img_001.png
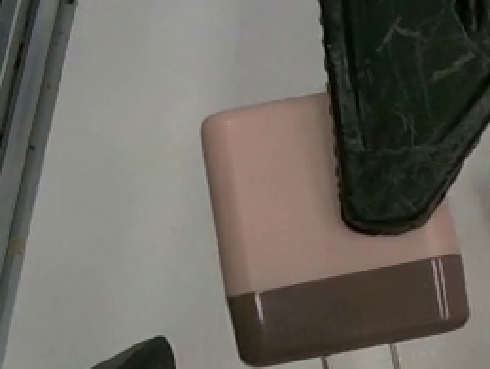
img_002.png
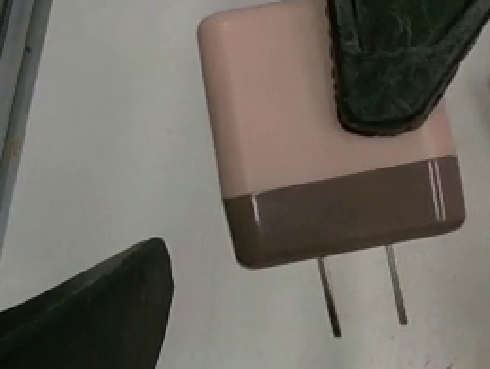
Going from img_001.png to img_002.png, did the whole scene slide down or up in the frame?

Up

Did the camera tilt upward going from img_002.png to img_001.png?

Yes

